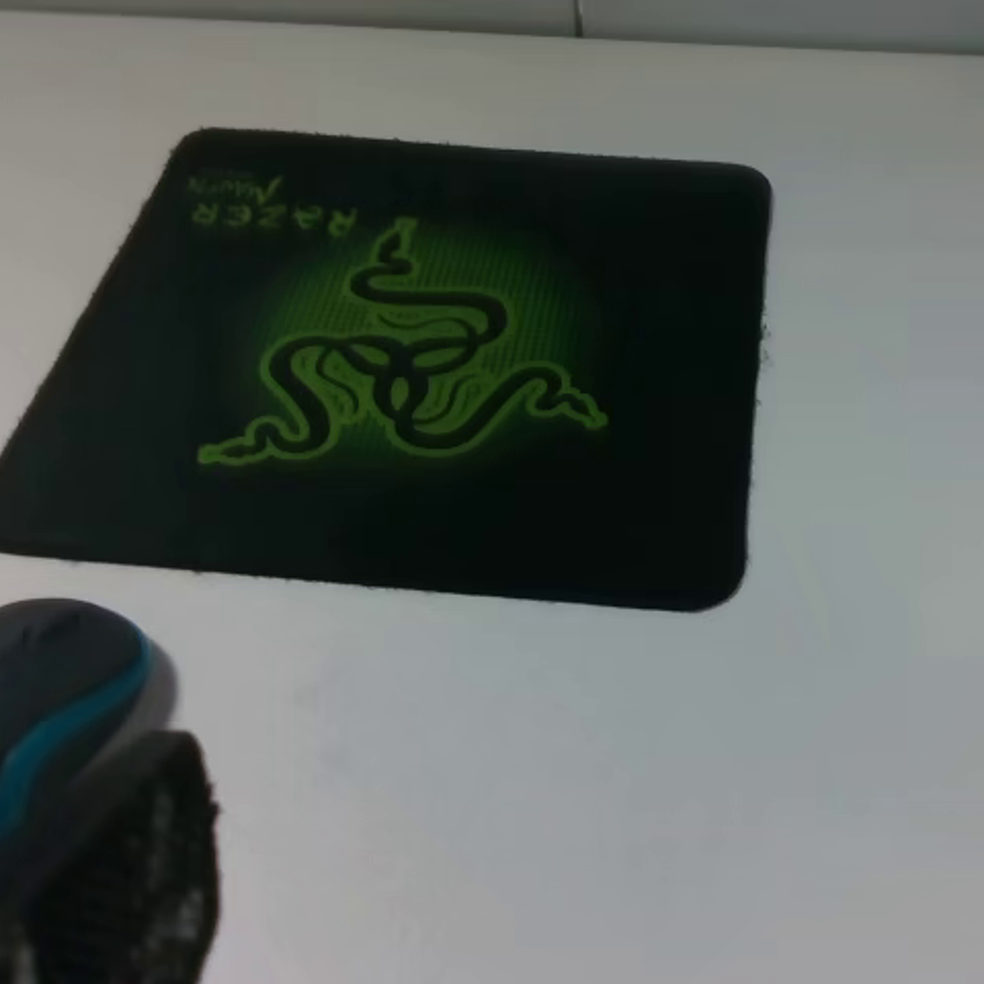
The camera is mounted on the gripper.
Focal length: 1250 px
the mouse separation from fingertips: 31.9 centimeters.
